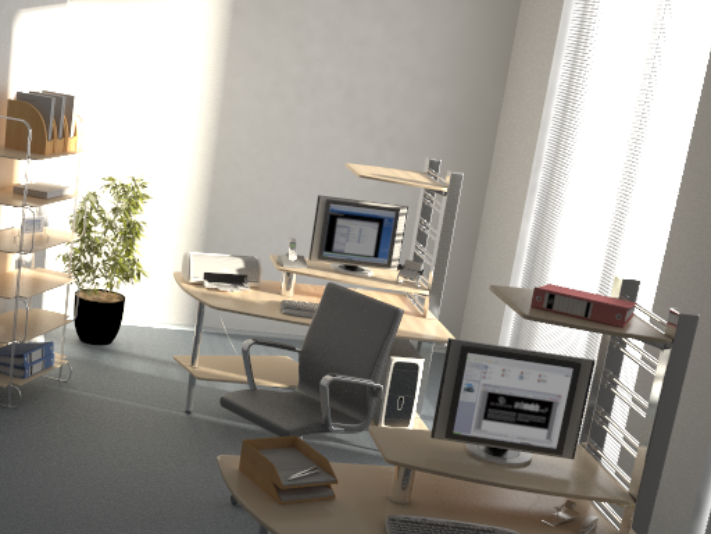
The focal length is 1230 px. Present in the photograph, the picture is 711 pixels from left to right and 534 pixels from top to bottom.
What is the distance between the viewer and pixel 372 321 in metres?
5.84

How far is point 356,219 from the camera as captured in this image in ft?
23.0

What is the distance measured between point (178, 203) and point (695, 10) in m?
3.62

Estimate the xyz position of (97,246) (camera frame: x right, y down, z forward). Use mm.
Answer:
(-1638, -128, 7773)

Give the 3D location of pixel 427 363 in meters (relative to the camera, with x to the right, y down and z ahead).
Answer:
(0.41, 0.55, 7.03)

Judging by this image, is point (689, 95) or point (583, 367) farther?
point (689, 95)

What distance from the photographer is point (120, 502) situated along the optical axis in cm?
568

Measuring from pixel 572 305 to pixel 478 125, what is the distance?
4.61 metres

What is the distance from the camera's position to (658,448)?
4242 mm

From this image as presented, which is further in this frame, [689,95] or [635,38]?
[635,38]

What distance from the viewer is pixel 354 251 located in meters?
7.05

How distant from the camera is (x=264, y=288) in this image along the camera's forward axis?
7.08m

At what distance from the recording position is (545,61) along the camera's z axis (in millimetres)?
8002

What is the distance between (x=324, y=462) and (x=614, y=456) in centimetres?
271

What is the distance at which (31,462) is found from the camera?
597cm

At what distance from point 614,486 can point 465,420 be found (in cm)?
57

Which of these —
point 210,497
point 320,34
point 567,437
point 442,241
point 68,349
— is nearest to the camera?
point 567,437

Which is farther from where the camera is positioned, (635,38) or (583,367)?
(635,38)

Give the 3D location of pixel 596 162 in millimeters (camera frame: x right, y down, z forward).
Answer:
(1380, -598, 7212)

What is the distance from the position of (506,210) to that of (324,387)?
3279mm

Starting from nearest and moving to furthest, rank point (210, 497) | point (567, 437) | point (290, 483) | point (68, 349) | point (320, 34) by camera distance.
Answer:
point (290, 483) < point (567, 437) < point (210, 497) < point (68, 349) < point (320, 34)

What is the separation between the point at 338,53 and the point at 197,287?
2292 mm

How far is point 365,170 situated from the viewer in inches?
277
